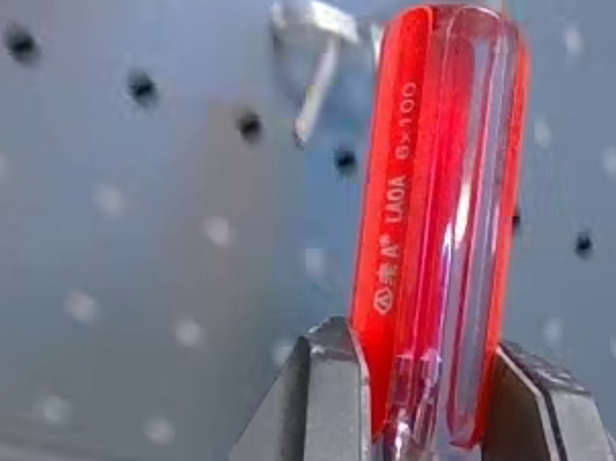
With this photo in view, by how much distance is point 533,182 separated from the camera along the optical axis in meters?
0.21

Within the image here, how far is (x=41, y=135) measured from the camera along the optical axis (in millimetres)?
174

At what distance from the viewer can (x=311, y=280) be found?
192 mm

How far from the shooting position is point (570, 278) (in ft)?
0.70

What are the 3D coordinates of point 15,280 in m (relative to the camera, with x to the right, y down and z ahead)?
(-0.062, 0.011, 0.175)

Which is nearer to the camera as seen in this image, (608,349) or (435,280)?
(435,280)

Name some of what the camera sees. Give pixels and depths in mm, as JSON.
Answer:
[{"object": "red-handled screwdriver", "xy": [437, 253], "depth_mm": 170}]

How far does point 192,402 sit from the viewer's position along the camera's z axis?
18.7 centimetres

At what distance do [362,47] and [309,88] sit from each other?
1.6 cm

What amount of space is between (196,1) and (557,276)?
0.372ft

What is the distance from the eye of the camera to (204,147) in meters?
0.18

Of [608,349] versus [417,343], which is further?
[608,349]

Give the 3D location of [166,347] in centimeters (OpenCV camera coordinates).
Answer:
(-3.2, 2.7, 18.5)

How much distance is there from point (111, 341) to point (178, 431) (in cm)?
2.6

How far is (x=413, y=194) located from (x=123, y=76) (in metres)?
0.07

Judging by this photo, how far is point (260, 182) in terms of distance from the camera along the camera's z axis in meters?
0.19

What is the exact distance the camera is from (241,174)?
18.6 cm
